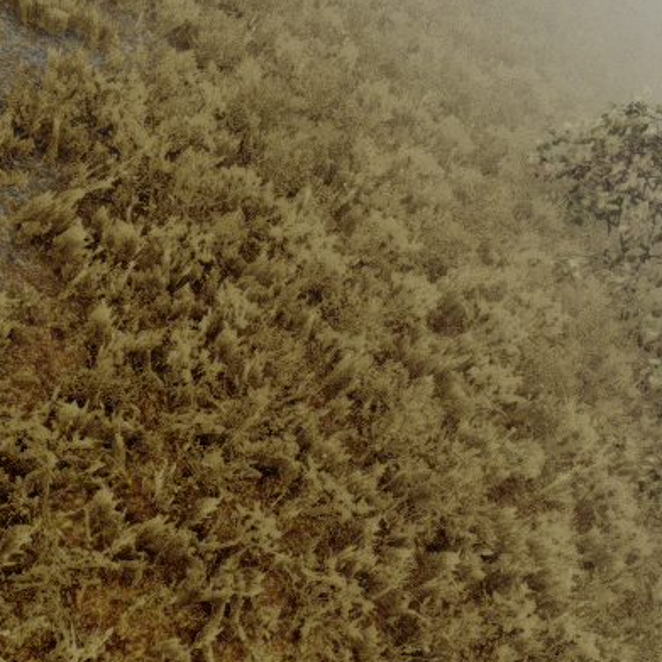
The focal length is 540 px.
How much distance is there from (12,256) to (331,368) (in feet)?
8.43

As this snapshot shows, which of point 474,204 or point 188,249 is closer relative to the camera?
point 188,249

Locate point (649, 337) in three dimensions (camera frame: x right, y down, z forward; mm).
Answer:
(3922, 78, 6837)

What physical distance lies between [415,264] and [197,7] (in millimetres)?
3847

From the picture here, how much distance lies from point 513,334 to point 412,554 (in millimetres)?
2555

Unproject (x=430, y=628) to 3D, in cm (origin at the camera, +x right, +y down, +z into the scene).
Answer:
(65, 195, 363)

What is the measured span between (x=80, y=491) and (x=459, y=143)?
656 cm

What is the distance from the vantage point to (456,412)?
16.6 ft

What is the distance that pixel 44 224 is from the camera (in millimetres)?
3794

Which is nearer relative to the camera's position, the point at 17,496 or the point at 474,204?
the point at 17,496

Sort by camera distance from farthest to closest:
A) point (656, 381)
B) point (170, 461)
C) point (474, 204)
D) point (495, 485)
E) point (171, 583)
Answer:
point (474, 204) → point (656, 381) → point (495, 485) → point (170, 461) → point (171, 583)

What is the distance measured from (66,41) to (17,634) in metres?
4.99

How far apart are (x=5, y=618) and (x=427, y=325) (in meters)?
4.26

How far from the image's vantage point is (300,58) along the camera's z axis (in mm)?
6700

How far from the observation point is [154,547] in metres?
3.15

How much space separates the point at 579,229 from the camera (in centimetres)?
797

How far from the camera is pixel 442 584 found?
3.69 m

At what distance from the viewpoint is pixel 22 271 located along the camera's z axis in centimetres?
368

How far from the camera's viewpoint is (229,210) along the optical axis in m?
5.15

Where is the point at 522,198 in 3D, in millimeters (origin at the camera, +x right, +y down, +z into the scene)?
(2731, -1898, 7820)

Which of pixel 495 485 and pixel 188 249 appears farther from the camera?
pixel 495 485

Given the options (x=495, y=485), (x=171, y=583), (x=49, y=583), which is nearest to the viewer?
(x=49, y=583)

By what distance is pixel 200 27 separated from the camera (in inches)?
243
